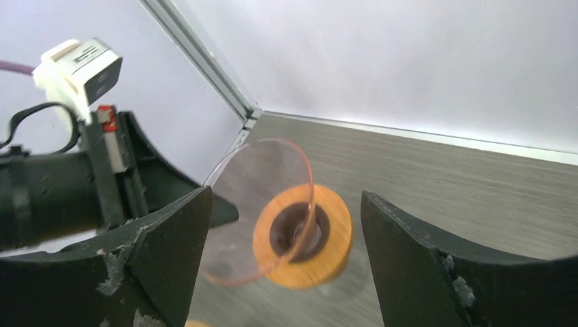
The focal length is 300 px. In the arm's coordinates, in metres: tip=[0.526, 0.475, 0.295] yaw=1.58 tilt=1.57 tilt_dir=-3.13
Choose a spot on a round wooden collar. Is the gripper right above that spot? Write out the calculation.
Round wooden collar: pixel (302, 274)
Where the gripper would land: (387, 313)
Error right in the picture ≈ -0.043 m
Error up in the picture ≈ 0.006 m
Picture right, in the arm's axes = (cos(yaw), sin(yaw)) = (cos(1.58), sin(1.58)) = (-0.009, 1.000)
Picture up, in the arm's axes = (-sin(yaw), cos(yaw)) = (-1.000, -0.009)
Move = error right × picture right + error up × picture up = -0.043 × (-0.009, 1.000) + 0.006 × (-1.000, -0.009) = (-0.006, -0.043) m
New position = tip + move = (0.526, 0.475) + (-0.006, -0.043) = (0.520, 0.432) m
Distance to move = √((-0.006)² + (-0.043)²) = 0.043 m
Lined up (within 0.02 m)? 0.043 ≥ 0.02, so no
